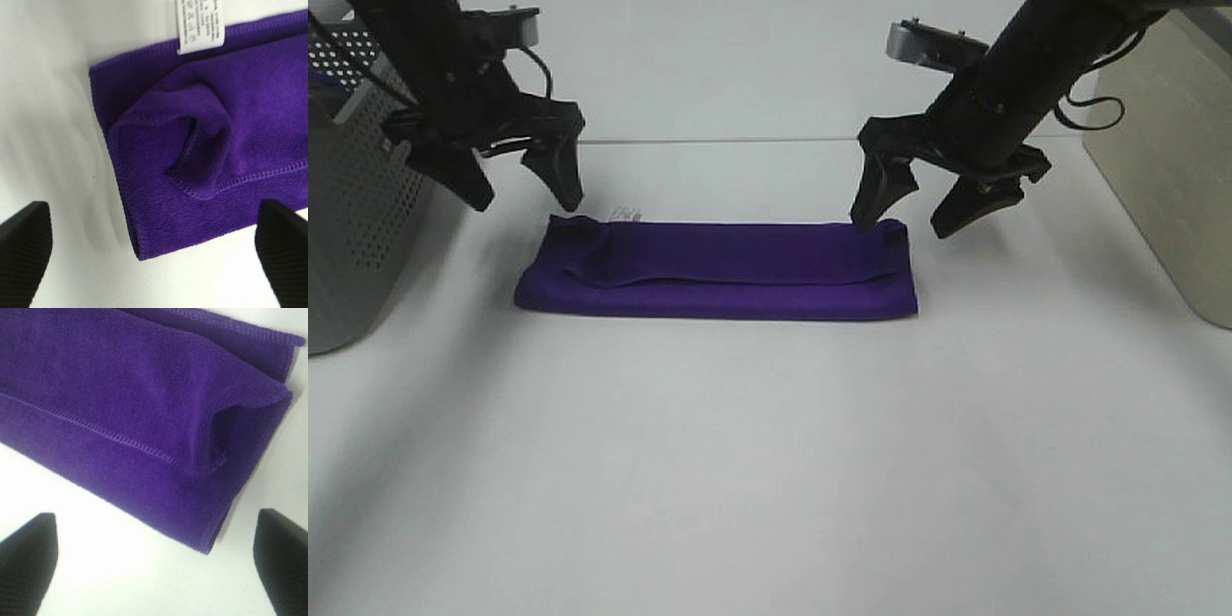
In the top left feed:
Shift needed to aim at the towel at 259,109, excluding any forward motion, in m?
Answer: 0.064 meters to the right / 0.022 meters up
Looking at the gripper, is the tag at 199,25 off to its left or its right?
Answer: Right
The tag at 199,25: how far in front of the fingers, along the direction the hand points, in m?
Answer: 0.096 meters
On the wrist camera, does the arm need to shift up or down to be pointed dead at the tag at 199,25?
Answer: Up
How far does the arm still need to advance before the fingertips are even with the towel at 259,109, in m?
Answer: 0.083 meters
